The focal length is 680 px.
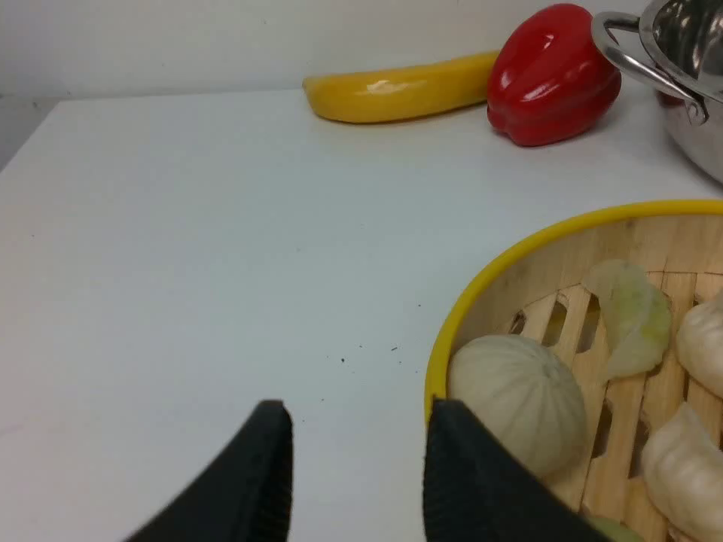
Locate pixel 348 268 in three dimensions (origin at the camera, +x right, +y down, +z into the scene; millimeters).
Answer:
(-7, -1, 371)

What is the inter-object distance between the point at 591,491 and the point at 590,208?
0.196 meters

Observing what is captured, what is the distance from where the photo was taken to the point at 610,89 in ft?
1.454

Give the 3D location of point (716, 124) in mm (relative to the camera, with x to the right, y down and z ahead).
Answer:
(186, -77, 364)

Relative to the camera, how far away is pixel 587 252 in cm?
33.5

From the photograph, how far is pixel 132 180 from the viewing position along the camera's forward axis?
1.501 feet

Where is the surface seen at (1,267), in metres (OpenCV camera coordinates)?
(-0.207, -0.002, 0.388)

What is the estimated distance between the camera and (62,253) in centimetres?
39.7

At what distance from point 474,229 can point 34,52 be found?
1.242ft

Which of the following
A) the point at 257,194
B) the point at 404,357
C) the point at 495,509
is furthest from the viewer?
the point at 257,194

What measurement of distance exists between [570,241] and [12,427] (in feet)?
0.877

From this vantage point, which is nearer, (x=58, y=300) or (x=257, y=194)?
(x=58, y=300)

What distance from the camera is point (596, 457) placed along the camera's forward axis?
26.9cm

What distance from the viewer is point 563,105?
43.6 centimetres

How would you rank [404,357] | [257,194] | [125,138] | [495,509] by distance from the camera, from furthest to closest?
[125,138] → [257,194] → [404,357] → [495,509]

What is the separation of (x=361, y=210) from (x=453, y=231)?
59 mm

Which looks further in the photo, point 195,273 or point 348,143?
point 348,143

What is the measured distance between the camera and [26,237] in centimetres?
41.1

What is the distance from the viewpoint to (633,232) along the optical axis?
332mm

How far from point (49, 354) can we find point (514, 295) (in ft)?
0.743

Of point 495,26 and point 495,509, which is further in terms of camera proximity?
point 495,26

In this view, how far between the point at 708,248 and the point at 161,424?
0.267 metres

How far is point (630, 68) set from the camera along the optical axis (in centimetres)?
38.1
